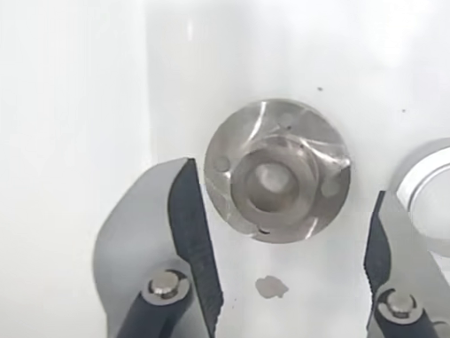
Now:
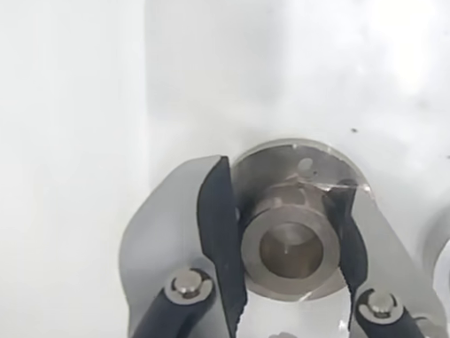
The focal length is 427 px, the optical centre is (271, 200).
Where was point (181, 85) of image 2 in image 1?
[178, 58]
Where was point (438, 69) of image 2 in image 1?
[388, 36]
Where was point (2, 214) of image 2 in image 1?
[31, 174]
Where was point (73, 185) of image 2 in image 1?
[90, 146]
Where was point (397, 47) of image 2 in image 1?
[352, 19]
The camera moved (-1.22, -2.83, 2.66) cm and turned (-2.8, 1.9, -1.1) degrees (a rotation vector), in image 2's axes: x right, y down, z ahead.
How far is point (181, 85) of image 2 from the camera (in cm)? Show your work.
Same point in image 1: (178, 58)
Lens distortion: small
With the camera's turn undone = (178, 58) rotated by (2.8, -1.9, 1.1) degrees = (164, 31)
Shift in y = 31 - 85 = -54 px
Pixels from centre = 31 - 200 = -169 px
Depth = (focal length * move down - pixels from centre * move ahead) / shift = (427 * (-2.83) - (-169) * 2.66) / (-54) = (-1208.41 - (-449.54)) / (-54) = -758.87 / (-54) = 14.1 cm
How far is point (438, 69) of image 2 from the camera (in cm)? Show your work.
Same point in image 1: (388, 36)
Lens distortion: small
With the camera's turn undone = (388, 36) rotated by (2.8, -1.9, 1.1) degrees = (378, 15)
Shift in x = 378 - 438 = -60 px
Pixels from centre = 378 - 271 = 107 px
Depth = (focal length * move right - pixels from centre * move ahead) / shift = (427 * (-1.22) - 107 * 2.66) / (-60) = (-520.94 - 284.62) / (-60) = -805.56 / (-60) = 13.4 cm
